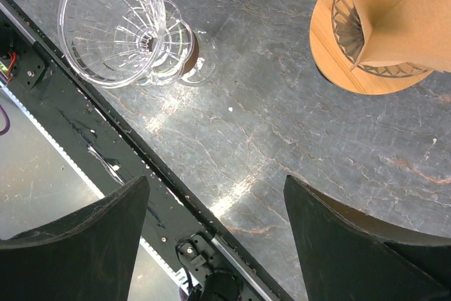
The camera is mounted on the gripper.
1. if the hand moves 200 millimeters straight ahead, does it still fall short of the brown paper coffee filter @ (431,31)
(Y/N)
N.
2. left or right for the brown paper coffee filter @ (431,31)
Right.
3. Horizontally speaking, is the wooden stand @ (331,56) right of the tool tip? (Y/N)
Y.
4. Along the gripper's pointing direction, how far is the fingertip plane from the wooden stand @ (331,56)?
Roughly 14.5 centimeters.
